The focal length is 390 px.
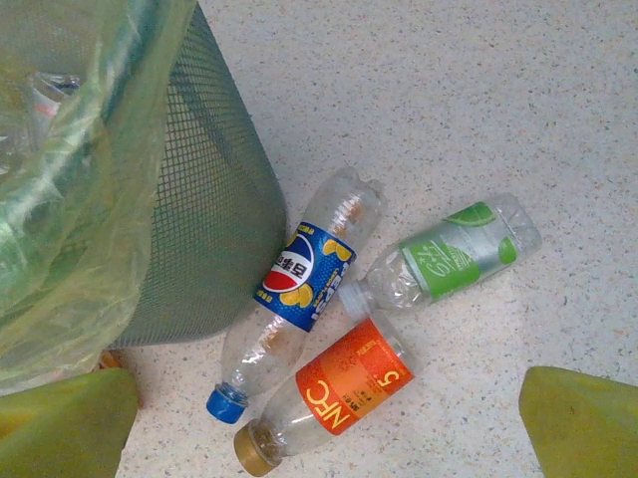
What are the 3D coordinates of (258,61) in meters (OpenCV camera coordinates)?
(-0.071, -0.208, 0.444)

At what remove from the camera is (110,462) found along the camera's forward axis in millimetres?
84

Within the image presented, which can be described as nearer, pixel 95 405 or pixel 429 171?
pixel 95 405

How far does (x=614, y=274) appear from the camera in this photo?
0.330 m

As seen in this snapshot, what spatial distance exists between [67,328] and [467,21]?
46.1 centimetres

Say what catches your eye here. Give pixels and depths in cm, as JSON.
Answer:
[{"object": "green-labelled bottle", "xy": [459, 250], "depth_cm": 29.8}, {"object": "orange NFC bottle", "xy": [349, 389], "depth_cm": 28.1}, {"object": "Pepsi bottle", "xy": [304, 274], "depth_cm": 31.0}]

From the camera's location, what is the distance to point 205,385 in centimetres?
35.7

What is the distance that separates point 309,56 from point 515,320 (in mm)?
345

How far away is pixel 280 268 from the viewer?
31.9 centimetres

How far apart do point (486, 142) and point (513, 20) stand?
0.486 feet

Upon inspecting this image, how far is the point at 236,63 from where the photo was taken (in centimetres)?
44.8

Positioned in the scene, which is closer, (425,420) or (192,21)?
(192,21)

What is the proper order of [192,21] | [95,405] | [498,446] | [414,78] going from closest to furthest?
[95,405], [192,21], [498,446], [414,78]

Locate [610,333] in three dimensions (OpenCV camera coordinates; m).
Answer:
(0.240, 0.075, 0.319)

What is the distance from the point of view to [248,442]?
29.8 centimetres

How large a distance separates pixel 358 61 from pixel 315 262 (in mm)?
246

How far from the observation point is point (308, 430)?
0.289m

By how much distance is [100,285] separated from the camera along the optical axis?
0.139 m
